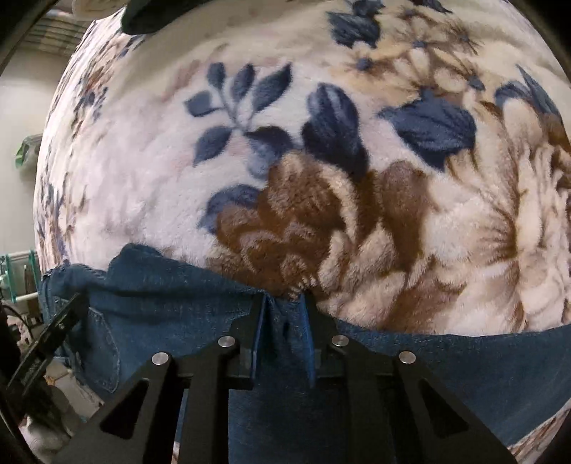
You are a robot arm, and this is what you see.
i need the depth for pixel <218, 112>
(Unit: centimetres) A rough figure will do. Somewhere near 13 centimetres.
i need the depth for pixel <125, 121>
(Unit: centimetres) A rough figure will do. Somewhere near 16 centimetres.
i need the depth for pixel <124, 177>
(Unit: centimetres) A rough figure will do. Somewhere near 16 centimetres.
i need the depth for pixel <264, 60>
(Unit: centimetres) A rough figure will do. Somewhere near 11 centimetres.
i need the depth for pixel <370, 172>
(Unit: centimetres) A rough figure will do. Somewhere near 10 centimetres.
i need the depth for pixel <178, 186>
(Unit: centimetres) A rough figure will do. Somewhere near 14 centimetres.
